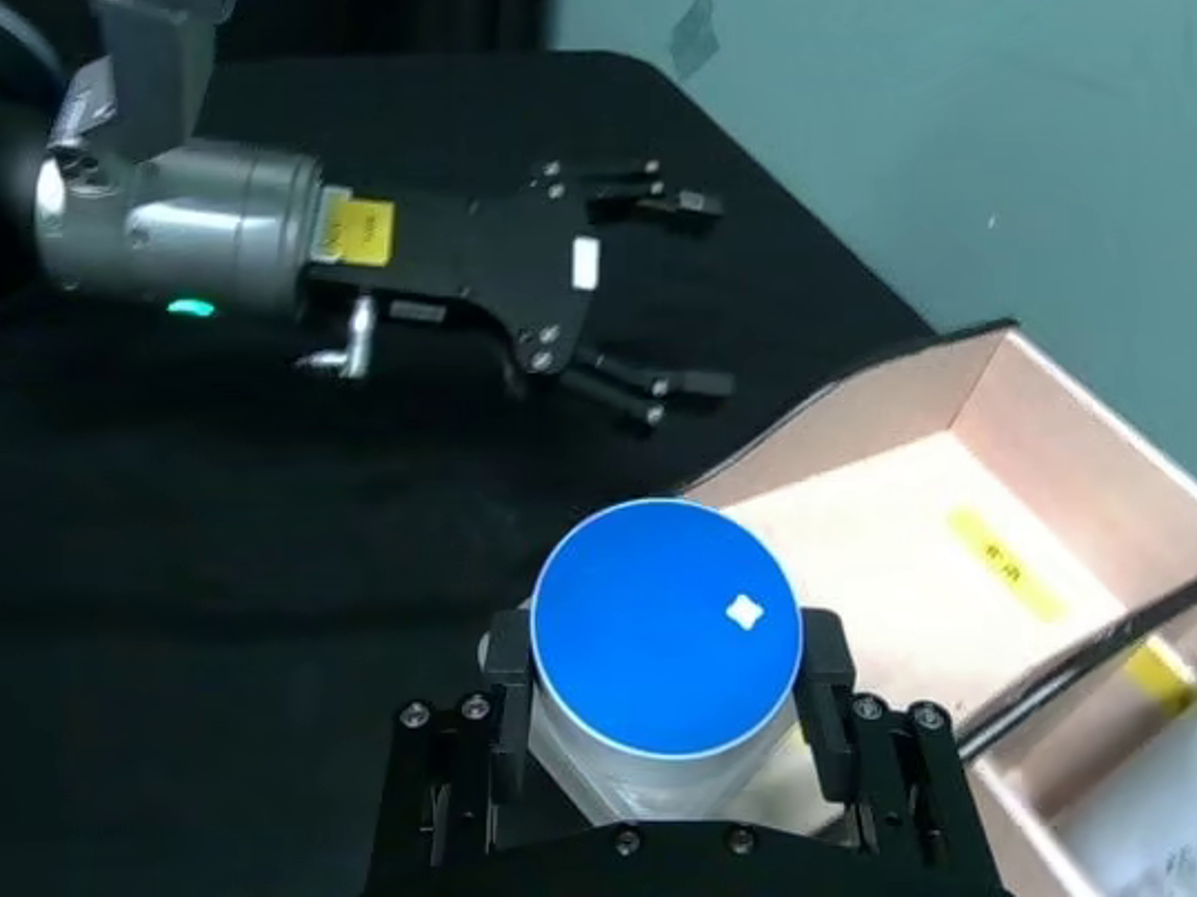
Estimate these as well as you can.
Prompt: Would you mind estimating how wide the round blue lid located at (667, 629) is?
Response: Approximately 4.7 cm.

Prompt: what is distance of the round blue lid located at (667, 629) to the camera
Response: 15.2 cm, roughly.

